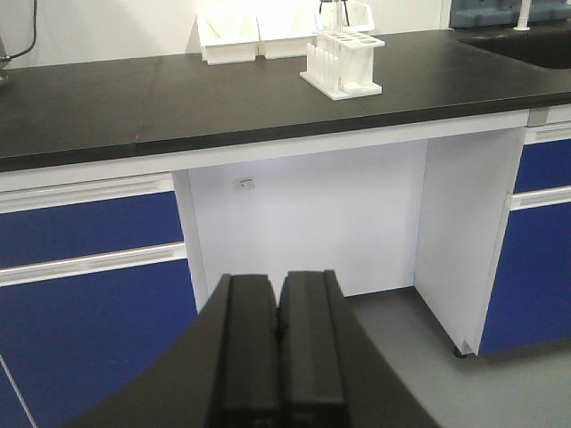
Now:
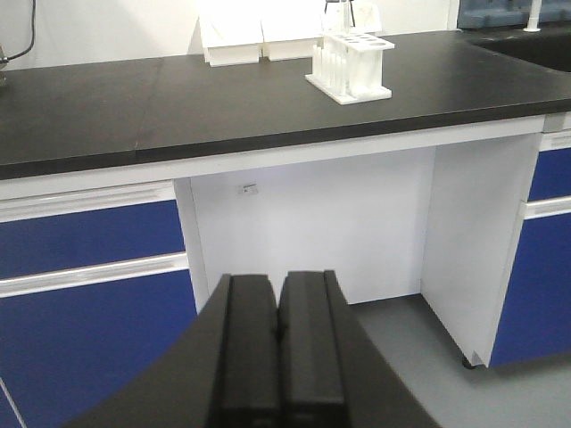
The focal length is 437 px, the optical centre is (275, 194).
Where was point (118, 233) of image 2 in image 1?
[118, 223]
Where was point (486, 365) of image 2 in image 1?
[476, 353]
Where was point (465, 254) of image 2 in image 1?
[455, 247]
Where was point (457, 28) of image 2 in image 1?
[449, 28]
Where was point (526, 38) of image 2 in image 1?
[516, 37]
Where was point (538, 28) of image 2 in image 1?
[528, 27]
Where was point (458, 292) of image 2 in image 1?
[449, 283]
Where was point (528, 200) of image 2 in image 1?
[514, 192]
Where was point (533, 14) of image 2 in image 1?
[523, 14]
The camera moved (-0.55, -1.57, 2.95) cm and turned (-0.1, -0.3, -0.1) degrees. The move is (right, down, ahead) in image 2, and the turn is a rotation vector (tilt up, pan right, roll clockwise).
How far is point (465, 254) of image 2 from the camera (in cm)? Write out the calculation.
Match in image 1: (455, 247)
Lens distortion: small
Corrected for the turn = (455, 247) rotated by (0.1, 0.3, 0.1) degrees = (458, 247)
Shift in x = 458 - 465 = -7 px, too small to triangulate
Depth by eye ≈ 111.2 cm
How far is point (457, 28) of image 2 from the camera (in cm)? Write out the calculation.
Match in image 1: (449, 28)
Lens distortion: small
Corrected for the turn = (449, 28) rotated by (0.1, 0.3, 0.1) degrees = (452, 27)
Shift in x = 452 - 457 = -5 px, too small to triangulate
Depth by eye ≈ 140.1 cm
